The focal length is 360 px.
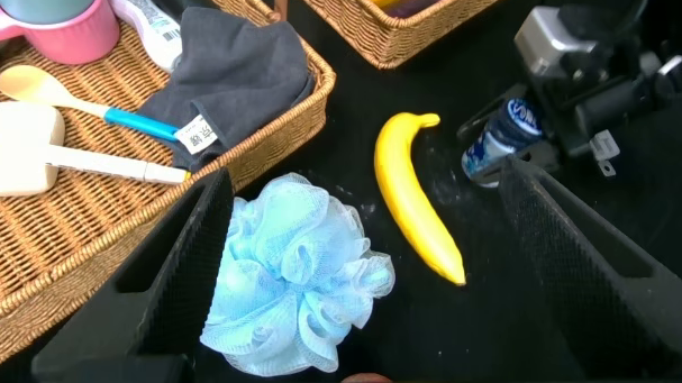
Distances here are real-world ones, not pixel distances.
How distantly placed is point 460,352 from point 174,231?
0.297 metres

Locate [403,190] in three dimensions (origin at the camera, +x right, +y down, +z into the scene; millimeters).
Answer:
(59, -1, 341)

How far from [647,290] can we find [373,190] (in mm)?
298

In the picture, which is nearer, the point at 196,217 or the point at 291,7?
the point at 196,217

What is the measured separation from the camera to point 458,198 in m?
0.380

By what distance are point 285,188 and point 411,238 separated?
0.488 ft

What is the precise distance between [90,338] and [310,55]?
31.5cm

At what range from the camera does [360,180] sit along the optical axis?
0.372 metres

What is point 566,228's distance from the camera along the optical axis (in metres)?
0.088

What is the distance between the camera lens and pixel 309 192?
0.234 metres

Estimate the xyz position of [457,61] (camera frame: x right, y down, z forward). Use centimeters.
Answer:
(14.9, -16.7, 46.1)

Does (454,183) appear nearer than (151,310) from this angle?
No

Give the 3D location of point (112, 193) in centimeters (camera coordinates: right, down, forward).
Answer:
(-20.4, 0.2, 32.0)

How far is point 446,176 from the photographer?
38.9 cm

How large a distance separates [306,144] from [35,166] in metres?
0.234

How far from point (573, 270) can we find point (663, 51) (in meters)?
0.269

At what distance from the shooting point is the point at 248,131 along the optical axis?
314mm

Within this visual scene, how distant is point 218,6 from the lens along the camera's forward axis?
0.356m

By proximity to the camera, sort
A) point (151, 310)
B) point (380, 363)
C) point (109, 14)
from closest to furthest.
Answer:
point (151, 310), point (380, 363), point (109, 14)

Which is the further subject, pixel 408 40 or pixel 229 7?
pixel 408 40

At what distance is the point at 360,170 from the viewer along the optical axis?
0.377m

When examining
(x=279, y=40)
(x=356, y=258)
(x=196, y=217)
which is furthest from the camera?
(x=279, y=40)

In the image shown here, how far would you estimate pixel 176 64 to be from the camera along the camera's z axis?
35.3 centimetres
